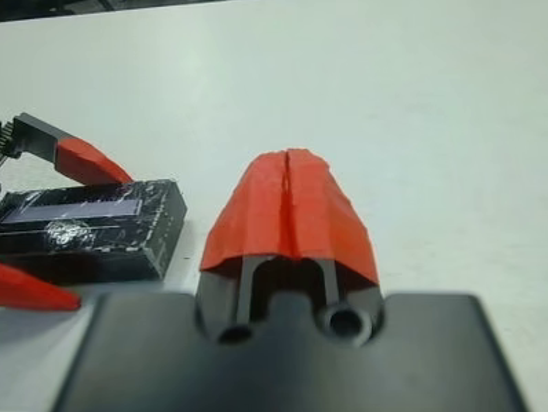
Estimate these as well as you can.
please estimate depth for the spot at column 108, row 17 It's about 25.2 in away.
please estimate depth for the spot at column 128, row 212 It's about 9.0 in away.
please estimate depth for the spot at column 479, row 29 It's about 17.0 in away.
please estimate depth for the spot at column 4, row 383 It's about 7.4 in away.
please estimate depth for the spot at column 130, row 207 It's about 9.1 in away.
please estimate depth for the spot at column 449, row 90 It's about 13.5 in away.
